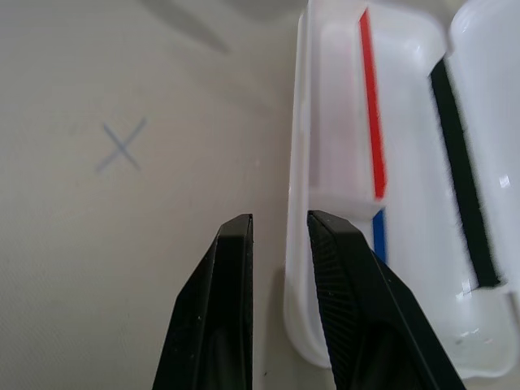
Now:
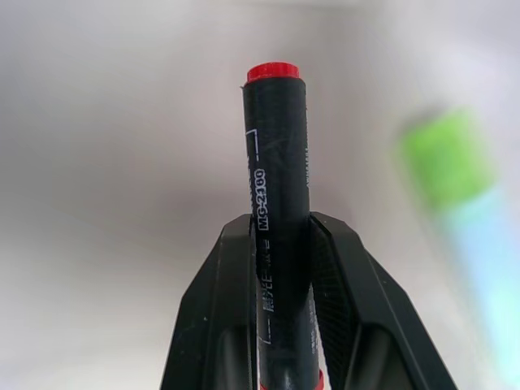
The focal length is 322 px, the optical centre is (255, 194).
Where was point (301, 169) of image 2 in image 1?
moved
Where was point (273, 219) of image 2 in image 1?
moved
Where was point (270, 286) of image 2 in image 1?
moved
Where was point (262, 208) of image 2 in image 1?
moved
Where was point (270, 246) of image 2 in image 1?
moved
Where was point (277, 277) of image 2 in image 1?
moved
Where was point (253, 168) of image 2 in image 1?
moved
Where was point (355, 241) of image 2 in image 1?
on the gripper
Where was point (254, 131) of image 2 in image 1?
moved
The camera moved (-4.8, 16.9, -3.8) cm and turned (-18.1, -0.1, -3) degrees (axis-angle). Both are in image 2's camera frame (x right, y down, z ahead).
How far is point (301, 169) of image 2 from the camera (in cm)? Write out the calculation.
In image 1: it moved, so can't triangulate
Depth: about 8.8 cm
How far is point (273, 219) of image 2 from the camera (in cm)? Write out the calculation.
In image 1: it moved, so can't triangulate
Depth: about 8.7 cm
